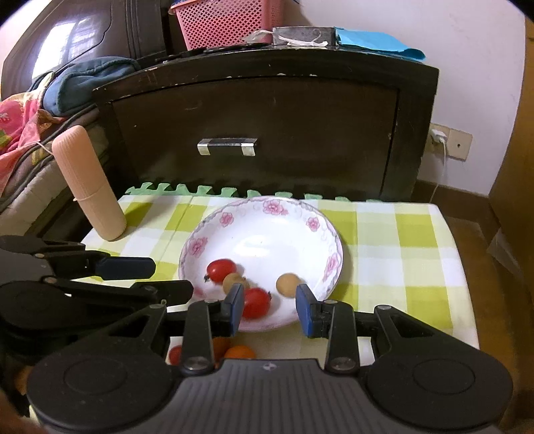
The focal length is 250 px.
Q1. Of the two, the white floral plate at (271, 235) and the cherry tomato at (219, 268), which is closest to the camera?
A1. cherry tomato

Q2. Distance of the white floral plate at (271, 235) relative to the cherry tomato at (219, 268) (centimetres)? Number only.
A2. 8.5

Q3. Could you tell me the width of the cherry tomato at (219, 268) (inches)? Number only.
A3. 0.9

